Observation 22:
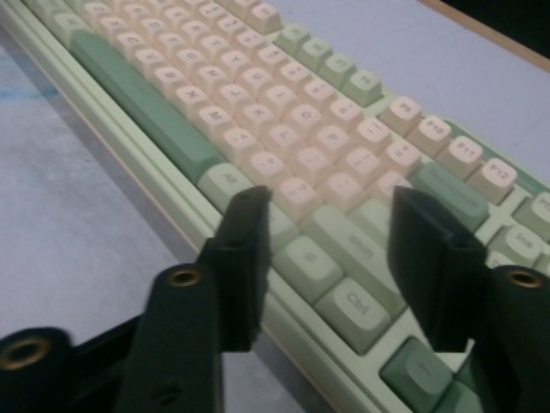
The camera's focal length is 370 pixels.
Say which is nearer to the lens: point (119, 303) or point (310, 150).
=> point (119, 303)
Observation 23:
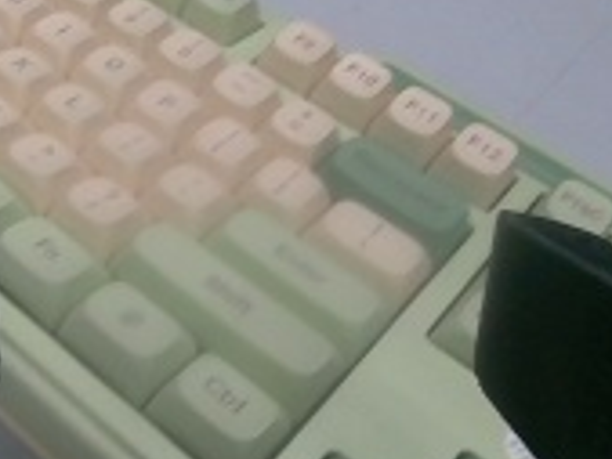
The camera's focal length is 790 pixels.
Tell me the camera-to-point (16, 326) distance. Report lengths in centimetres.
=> about 14.7 centimeters
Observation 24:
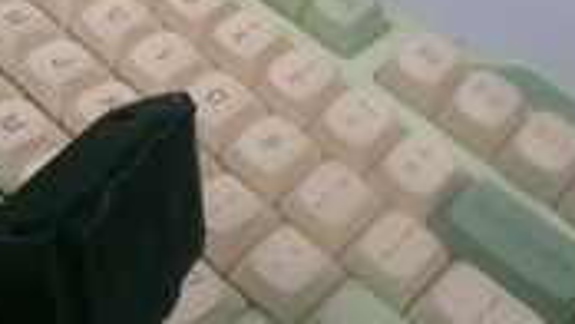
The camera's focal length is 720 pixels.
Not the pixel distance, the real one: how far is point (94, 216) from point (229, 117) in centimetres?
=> about 10.2 centimeters
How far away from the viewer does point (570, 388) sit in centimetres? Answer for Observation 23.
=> about 9.1 centimeters
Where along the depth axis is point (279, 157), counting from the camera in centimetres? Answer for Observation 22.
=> about 17.3 centimeters
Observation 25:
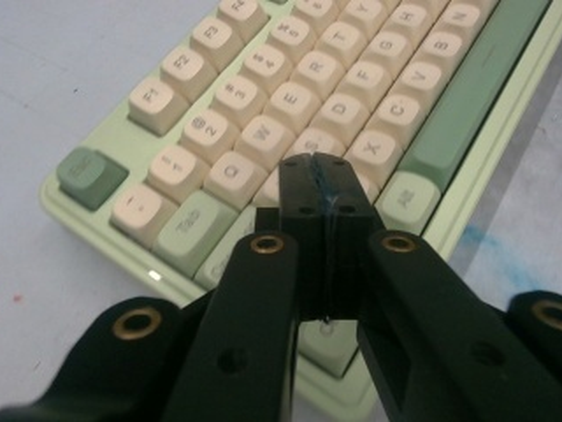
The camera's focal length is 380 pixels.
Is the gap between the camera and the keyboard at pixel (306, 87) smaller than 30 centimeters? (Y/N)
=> Y
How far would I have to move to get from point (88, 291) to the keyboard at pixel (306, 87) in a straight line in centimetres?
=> about 12.1 centimeters
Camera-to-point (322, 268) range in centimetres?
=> about 8.7 centimeters
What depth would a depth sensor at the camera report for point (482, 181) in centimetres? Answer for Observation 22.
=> about 17.1 centimeters
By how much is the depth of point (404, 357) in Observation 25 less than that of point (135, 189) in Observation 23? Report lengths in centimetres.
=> 10.5 centimeters
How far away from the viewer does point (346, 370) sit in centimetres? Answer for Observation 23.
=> about 16.2 centimeters
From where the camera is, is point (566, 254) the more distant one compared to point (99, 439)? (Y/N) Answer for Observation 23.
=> N
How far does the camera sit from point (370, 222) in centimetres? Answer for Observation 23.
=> about 18.5 centimeters
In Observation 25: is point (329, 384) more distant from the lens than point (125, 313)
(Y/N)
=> Y
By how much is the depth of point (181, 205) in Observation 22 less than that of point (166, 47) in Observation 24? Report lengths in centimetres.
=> 3.0 centimeters
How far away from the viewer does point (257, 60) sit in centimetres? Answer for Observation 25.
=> about 15.3 centimeters
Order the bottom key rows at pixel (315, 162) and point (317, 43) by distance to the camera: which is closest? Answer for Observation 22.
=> the bottom key rows at pixel (315, 162)
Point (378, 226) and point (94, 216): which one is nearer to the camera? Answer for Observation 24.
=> point (94, 216)
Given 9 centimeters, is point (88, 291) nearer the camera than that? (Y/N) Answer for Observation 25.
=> N
